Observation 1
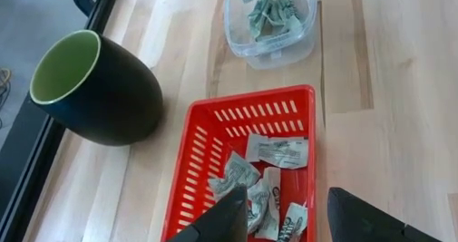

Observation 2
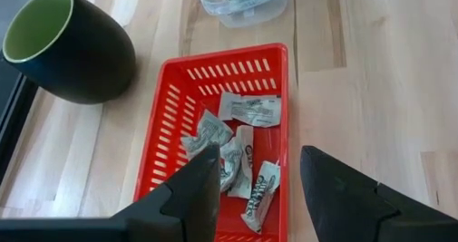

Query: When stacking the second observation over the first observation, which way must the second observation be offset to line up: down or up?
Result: down
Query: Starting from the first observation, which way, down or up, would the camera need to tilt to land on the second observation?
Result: down
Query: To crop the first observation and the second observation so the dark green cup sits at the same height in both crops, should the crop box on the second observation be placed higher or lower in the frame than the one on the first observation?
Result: higher
